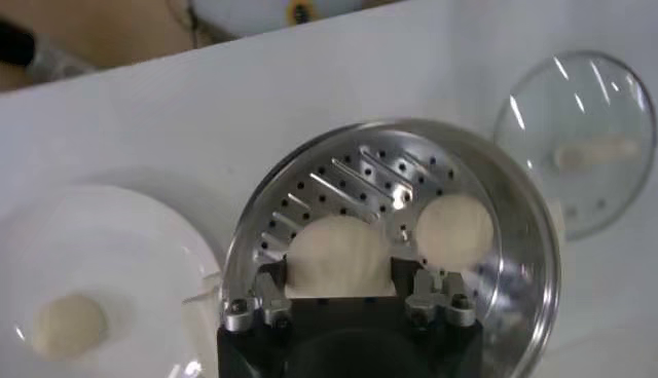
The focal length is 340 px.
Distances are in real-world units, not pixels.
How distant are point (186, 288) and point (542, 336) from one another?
16.73 inches

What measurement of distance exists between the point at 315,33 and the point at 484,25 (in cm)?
24.5

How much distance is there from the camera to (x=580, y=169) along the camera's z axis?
0.539m

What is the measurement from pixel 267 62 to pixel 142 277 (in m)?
0.334

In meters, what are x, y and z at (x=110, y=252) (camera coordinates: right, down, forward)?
(-0.292, 0.075, 0.443)

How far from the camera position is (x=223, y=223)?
0.466m

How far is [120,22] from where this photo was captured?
1.046 metres

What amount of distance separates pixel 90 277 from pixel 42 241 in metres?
0.072

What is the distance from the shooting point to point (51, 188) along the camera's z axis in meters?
0.424

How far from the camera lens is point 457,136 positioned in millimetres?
313

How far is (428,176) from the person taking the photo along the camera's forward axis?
35.0cm

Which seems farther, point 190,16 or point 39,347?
point 190,16

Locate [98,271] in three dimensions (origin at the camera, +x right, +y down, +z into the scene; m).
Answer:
(-0.310, 0.101, 0.445)

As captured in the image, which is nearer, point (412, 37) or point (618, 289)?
point (412, 37)

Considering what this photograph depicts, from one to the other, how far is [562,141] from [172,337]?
655mm

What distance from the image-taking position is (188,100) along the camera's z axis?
17.12 inches

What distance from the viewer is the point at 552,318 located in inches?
12.31

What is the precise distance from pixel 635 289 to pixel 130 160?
33.08 inches

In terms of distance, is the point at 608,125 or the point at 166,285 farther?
the point at 608,125

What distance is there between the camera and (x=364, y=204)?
34.8 cm

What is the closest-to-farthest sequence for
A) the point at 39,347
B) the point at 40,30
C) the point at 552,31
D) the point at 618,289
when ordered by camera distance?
the point at 39,347
the point at 552,31
the point at 618,289
the point at 40,30

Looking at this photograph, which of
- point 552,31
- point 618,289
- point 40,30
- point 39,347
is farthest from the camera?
point 40,30

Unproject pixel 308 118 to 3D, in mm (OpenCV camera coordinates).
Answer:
(-31, -104, 462)
